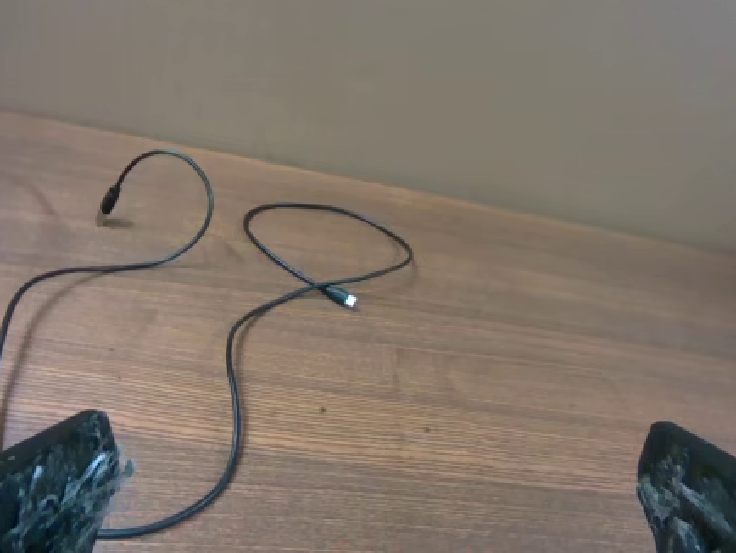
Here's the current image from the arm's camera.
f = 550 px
<question>Does the TCP fall short of the small plug seen at (345, 299) after 500mm along its heading? Reply YES or NO.</question>
<answer>NO</answer>
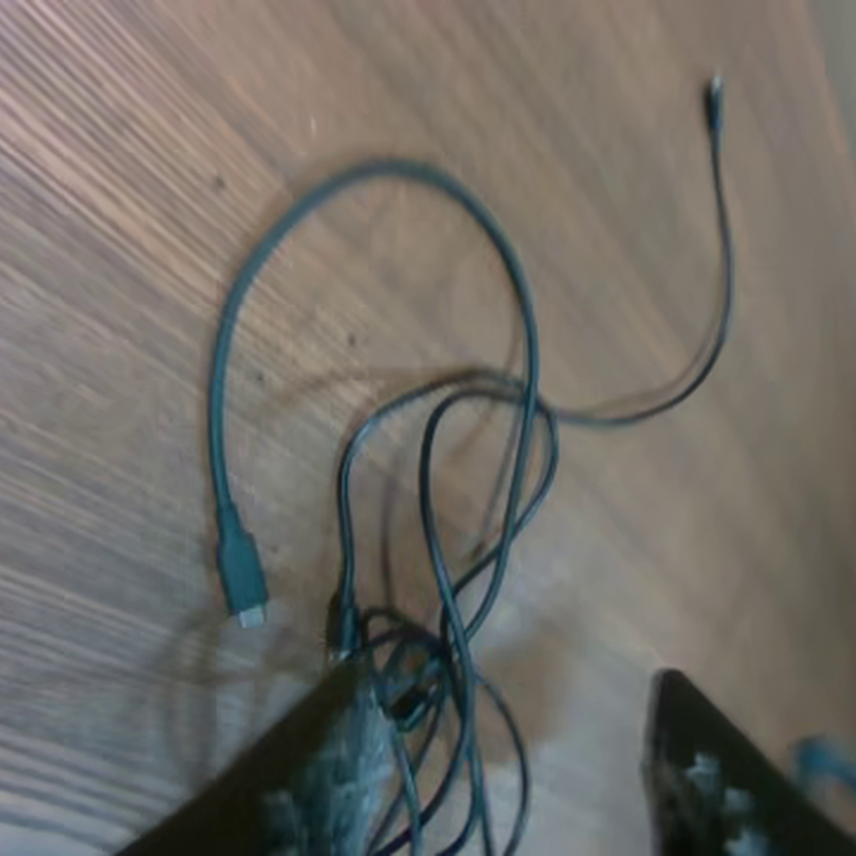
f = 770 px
<question>Does the TCP fall short of the small plug seen at (238, 559) after 300mm along its heading? Reply YES or NO.</question>
<answer>NO</answer>
